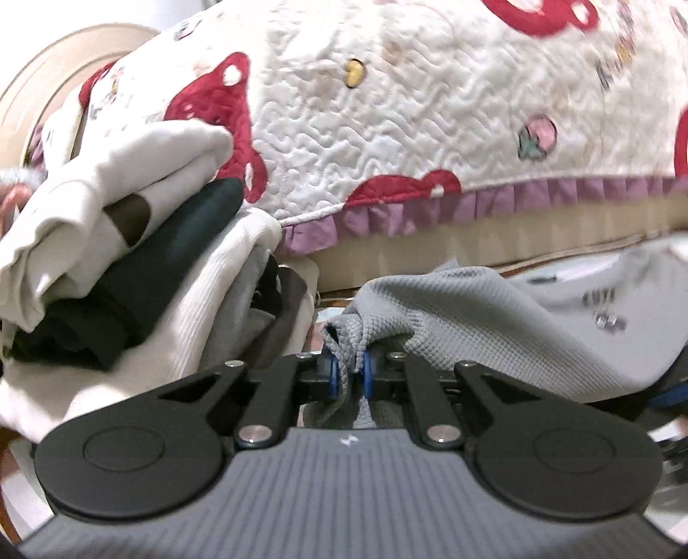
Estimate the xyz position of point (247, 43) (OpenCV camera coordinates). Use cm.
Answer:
(-14.9, -33.9, 37.3)

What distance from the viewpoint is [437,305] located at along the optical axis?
15.5cm

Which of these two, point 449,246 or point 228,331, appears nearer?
point 228,331

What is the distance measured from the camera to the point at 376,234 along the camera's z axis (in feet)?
1.566

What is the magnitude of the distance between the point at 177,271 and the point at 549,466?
8.88 inches

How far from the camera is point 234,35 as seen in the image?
1.228 ft

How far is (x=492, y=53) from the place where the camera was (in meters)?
0.336

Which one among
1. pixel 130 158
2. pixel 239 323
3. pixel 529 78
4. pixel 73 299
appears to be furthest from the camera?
pixel 529 78

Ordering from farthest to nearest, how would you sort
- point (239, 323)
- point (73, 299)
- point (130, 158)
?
point (239, 323) > point (130, 158) > point (73, 299)

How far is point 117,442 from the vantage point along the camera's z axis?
4.8 centimetres

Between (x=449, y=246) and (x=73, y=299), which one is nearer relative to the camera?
(x=73, y=299)

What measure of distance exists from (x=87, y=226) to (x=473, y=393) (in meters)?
0.166

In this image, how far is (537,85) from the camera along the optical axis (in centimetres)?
34.3

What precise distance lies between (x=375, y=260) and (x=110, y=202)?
0.399 metres

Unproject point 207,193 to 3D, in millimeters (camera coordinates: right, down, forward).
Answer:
(-131, -72, 274)

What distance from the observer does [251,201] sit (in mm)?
443

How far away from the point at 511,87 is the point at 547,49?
3.95 inches

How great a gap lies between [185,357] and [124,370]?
0.041 m

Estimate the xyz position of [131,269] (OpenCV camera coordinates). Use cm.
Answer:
(-13.3, -0.1, 16.5)

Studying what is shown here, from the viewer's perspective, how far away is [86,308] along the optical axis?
136 mm

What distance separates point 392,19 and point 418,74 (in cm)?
9.5

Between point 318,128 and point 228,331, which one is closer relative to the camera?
point 228,331

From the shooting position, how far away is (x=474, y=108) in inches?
14.74
